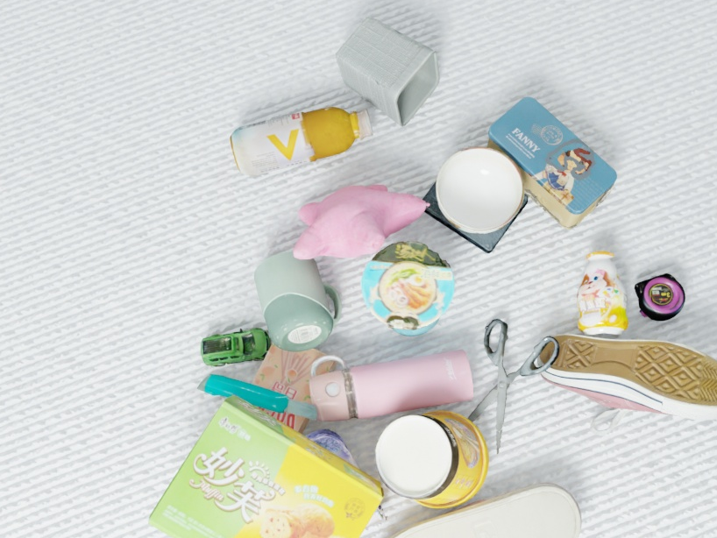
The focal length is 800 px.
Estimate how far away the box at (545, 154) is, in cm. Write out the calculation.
Edges: (500, 116), (596, 205)
True size ≈ 17.5 cm
Size in pixels = √((596 − 500)² + (205 − 116)²) = 131 px
Depth = focal length × true size / size in pixels = 800 × 17.5 / 131 = 106.9 cm
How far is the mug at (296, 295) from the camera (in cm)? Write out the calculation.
Edges: (289, 250), (289, 351)
True size ≈ 12.8 cm
Size in pixels = 351 − 250 = 101 px
Depth = focal length × true size / size in pixels = 800 × 12.8 / 101 = 101.4 cm
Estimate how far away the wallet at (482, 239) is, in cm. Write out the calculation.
Edges: (433, 183), (506, 231)
True size ≈ 11.9 cm
Size in pixels = √((506 − 433)² + (231 − 183)²) = 87 px
Depth = focal length × true size / size in pixels = 800 × 11.9 / 87 = 109.4 cm
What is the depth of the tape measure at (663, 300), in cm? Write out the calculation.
Edges: (639, 306), (684, 291)
True size ≈ 6.2 cm
Size in pixels = √((684 − 639)² + (306 − 291)²) = 47 px
Depth = focal length × true size / size in pixels = 800 × 6.2 / 47 = 105.5 cm
